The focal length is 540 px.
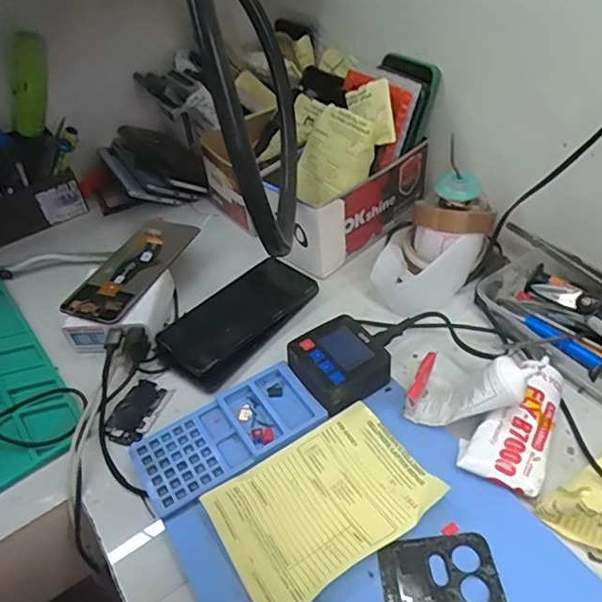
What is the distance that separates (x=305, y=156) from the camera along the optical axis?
580 mm

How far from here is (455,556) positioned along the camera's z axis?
0.359 meters

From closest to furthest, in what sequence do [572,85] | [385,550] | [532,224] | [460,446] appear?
[385,550] → [460,446] → [532,224] → [572,85]

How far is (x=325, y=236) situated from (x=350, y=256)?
0.055 metres

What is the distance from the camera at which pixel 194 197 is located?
71.5 cm

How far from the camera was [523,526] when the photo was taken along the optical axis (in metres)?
0.374

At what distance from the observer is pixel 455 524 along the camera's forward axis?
377mm

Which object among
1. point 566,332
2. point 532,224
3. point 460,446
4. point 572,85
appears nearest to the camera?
point 460,446

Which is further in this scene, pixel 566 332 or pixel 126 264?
pixel 126 264

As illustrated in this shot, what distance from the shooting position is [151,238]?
562 millimetres

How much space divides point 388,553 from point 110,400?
0.268 metres

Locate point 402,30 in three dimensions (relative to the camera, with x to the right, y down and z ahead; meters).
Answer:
(0.130, -0.347, 0.704)

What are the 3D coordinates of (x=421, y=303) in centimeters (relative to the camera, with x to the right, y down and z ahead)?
(11.6, 0.3, 52.6)

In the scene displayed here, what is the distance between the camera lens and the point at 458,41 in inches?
29.78

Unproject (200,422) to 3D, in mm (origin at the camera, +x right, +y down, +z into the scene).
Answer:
(-83, 101, 442)

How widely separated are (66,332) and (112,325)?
53mm

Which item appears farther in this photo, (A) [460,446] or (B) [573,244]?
(B) [573,244]

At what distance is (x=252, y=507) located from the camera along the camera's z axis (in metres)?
0.388

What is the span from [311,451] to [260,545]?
3.15 inches

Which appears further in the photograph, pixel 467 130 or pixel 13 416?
pixel 467 130

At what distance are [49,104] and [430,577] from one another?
0.661 meters

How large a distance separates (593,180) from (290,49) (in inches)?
15.76

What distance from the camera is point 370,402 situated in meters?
0.454
